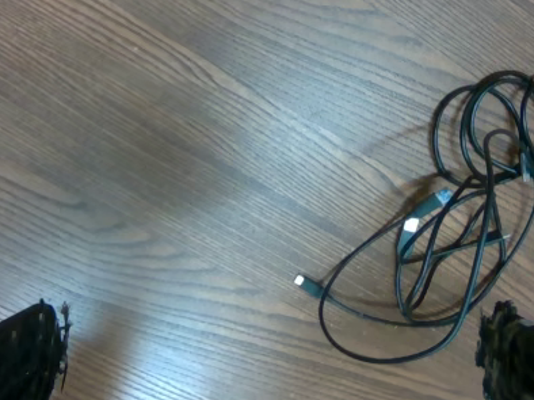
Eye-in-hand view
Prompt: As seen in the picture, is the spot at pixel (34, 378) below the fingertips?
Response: yes

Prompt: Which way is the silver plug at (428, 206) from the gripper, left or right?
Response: right

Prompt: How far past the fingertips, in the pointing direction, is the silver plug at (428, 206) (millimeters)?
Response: 305

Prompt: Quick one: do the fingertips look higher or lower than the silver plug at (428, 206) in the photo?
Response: lower

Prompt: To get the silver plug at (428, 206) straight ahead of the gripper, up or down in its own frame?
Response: down

